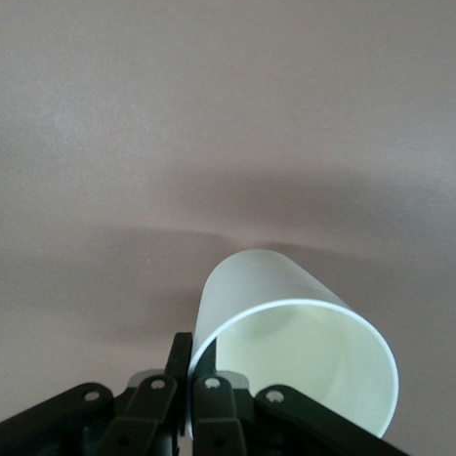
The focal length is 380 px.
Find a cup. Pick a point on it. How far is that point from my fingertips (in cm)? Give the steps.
Where the fingertips would meet: pixel (194, 369), depth ≈ 16.4 cm
Cup: pixel (283, 331), depth ≈ 20.8 cm
Ahead = object depth - fingertip depth = 20.8 - 16.4 = 4.4 cm
Right of the fingertips ≈ 4.7 cm
Down from the fingertips ≈ -0.4 cm
Straight-line distance = sqrt(ahead^2 + right^2 + down^2) = sqrt(4.4^2 + 4.7^2 + (-0.4)^2) = 6.5 cm
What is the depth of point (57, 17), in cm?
21.2
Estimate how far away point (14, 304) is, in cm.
23.9
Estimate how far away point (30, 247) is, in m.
0.233
